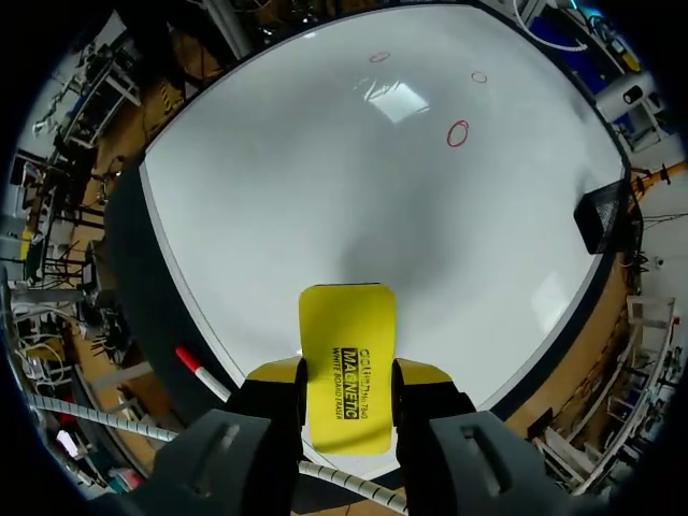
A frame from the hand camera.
How far off is the eraser at column 346, row 345 from whoever took this picture (centimetres)? Answer in JSON.
Answer:
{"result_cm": 11.2}
distance from camera to the spot at column 313, row 452 (centimetres)? Answer in JSON.
Answer:
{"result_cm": 19.2}
The marker at column 204, row 371: less than 10 centimeters from camera? Answer in JSON.
Answer:
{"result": false}
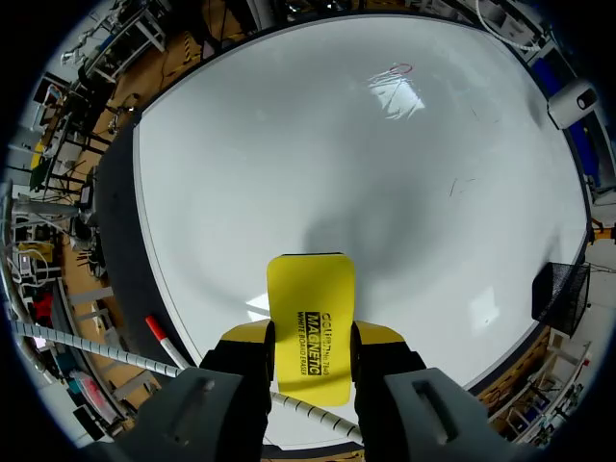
How far off is the eraser at column 310, row 322 from whoever took this picture (centimetres)? Answer in JSON.
Answer:
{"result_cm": 10.5}
distance from camera to the spot at column 322, row 265 (centimetres)? Answer in JSON.
Answer:
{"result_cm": 10.6}
The spot at column 335, row 132: less than 7 centimeters from camera? Answer in JSON.
Answer:
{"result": false}
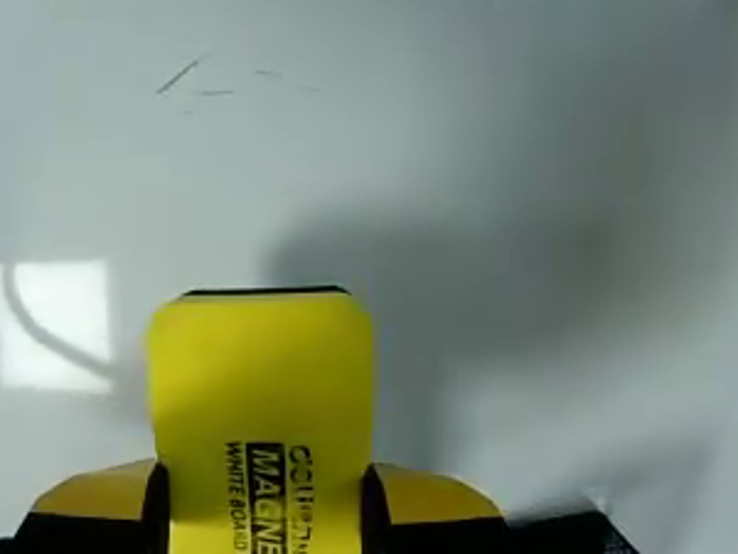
How far off is the spot at column 136, row 35 from whoever took this picture (centimetres)? Answer in JSON.
Answer:
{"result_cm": 15.2}
distance from camera to the eraser at column 259, row 385 (centimetres)? Answer in JSON.
Answer:
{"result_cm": 10.3}
The spot at column 635, row 97: less than 10 centimeters from camera? Answer in JSON.
Answer:
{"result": false}
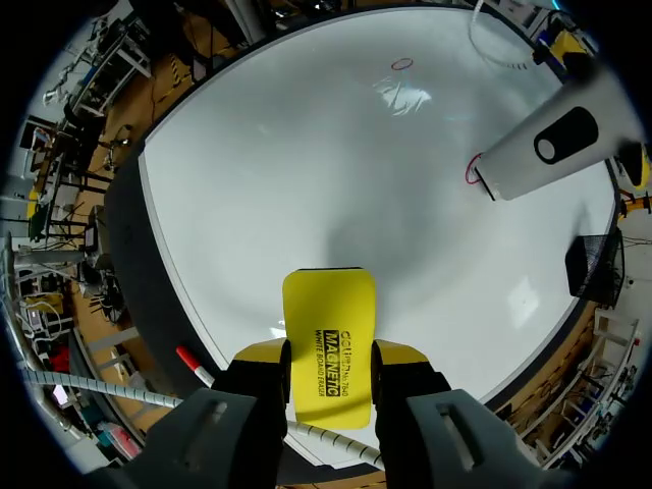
How far off is the spot at column 373, row 210 from whoever took this picture (centimetres)? Answer in JSON.
Answer:
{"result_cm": 18.8}
distance from camera to the eraser at column 328, row 347 (centimetres)? Answer in JSON.
Answer:
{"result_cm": 10.6}
The spot at column 396, row 211: less than 30 centimeters from camera? Answer in JSON.
Answer:
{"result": true}
